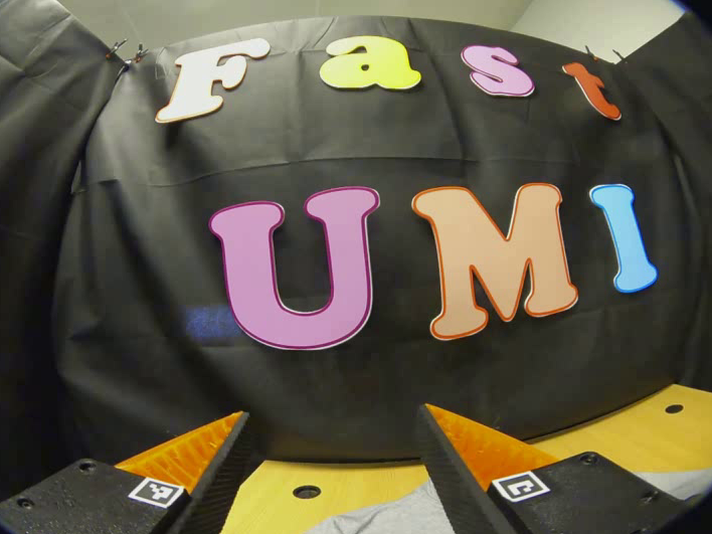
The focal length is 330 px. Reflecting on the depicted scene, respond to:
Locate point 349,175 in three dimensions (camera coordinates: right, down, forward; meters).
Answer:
(-0.011, -0.209, 0.625)

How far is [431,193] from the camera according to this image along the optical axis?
0.61 m

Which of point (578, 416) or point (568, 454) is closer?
point (568, 454)

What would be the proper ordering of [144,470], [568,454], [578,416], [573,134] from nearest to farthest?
1. [144,470]
2. [568,454]
3. [578,416]
4. [573,134]

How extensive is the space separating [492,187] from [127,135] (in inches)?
35.69

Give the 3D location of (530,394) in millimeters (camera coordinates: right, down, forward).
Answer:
(350, 282, 524)

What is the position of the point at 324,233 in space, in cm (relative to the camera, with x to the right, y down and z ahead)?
(-5.9, -7.1, 60.0)

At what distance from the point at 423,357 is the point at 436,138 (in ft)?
1.73

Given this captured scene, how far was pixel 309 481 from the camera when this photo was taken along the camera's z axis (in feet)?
1.65

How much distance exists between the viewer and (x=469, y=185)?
622mm

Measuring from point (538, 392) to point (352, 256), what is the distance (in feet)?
1.58

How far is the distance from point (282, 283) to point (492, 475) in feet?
1.80

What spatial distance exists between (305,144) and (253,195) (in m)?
0.17

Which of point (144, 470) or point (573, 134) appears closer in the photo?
point (144, 470)

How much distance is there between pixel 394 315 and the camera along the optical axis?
1.884ft

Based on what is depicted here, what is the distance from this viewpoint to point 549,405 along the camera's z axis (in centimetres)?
50.7

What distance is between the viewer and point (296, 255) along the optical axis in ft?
1.96

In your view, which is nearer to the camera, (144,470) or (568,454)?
(144,470)

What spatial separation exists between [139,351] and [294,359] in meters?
0.34

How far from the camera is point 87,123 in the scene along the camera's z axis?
22.51 inches

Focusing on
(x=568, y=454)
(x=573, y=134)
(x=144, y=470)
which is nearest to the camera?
(x=144, y=470)

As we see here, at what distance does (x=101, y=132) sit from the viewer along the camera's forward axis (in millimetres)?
602

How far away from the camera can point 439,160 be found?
2.101 ft
